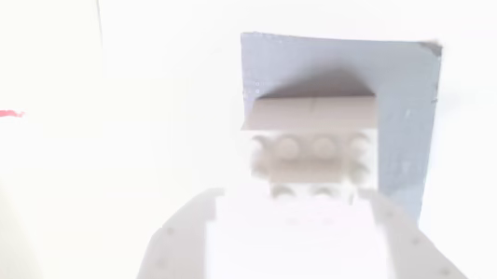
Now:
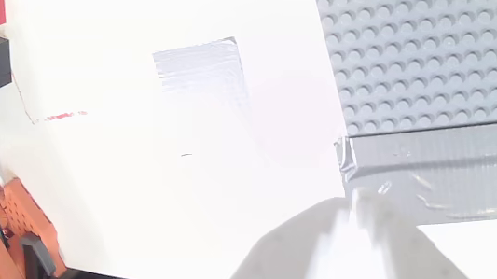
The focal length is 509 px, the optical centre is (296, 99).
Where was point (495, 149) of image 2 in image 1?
out of view
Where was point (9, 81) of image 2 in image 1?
out of view
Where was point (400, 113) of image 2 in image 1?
out of view
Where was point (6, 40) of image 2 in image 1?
out of view
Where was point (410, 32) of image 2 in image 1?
out of view
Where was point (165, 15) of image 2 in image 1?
[315, 5]
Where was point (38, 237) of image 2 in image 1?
out of view
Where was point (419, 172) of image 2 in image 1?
out of view
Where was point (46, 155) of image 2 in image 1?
out of view
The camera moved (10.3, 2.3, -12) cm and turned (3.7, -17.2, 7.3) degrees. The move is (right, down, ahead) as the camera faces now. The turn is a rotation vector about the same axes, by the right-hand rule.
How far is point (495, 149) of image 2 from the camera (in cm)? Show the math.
In image 1: out of view, so can't triangulate
Depth by eye ≈ 19.5 cm
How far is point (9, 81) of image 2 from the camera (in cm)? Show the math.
In image 1: out of view, so can't triangulate
Depth by eye ≈ 30.3 cm
